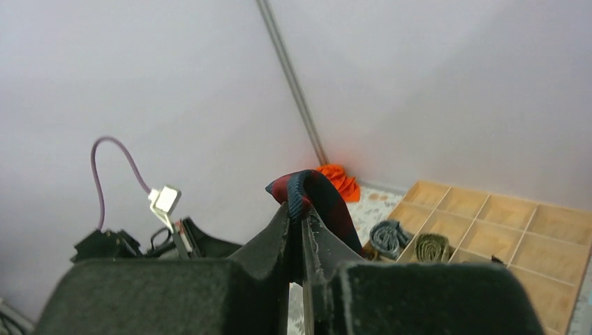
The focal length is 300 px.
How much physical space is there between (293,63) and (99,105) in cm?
62.1

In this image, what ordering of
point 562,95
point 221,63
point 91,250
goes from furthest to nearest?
point 221,63 > point 562,95 > point 91,250

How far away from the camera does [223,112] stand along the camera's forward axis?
3.183 ft

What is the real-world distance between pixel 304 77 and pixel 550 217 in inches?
32.51

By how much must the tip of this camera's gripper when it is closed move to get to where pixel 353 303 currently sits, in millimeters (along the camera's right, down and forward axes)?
(7, -4, -117)

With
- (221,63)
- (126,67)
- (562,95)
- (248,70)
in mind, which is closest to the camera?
(562,95)

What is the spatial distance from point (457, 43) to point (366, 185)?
607 millimetres

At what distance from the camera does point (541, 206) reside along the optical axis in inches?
29.80

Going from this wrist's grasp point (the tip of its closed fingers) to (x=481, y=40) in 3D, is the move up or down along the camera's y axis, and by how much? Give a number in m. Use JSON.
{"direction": "up", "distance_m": 0.300}

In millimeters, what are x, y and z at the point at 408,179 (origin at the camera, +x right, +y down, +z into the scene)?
(376, 30, 1038)

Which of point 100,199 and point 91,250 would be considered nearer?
point 91,250

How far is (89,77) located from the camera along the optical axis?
28.38 inches

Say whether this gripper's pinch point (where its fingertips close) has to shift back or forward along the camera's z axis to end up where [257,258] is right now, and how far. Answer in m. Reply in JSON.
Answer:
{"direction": "back", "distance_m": 0.072}

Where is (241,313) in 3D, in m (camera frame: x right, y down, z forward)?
(-0.008, 0.019, 0.040)

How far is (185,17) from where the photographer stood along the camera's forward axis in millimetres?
844

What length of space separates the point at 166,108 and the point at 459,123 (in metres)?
0.800

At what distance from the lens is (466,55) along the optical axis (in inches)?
26.72

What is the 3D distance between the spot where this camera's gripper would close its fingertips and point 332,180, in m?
1.034

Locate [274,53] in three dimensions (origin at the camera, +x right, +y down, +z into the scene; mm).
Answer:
(-87, -413, 1056)

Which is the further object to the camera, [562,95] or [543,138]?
[543,138]

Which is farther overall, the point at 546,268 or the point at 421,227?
the point at 421,227

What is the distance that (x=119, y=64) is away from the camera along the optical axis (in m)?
0.760

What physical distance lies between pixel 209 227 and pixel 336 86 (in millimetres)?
634

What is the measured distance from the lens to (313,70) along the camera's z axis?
1033mm

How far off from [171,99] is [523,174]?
960mm

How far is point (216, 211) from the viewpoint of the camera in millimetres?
1012

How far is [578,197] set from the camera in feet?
2.289
